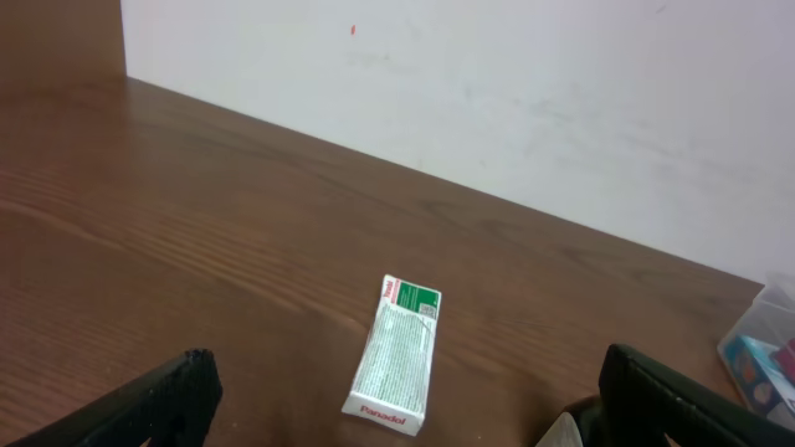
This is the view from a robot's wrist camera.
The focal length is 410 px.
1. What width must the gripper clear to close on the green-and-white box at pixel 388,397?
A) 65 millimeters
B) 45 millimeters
B)
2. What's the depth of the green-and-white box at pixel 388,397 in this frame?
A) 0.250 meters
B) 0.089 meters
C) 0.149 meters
A)
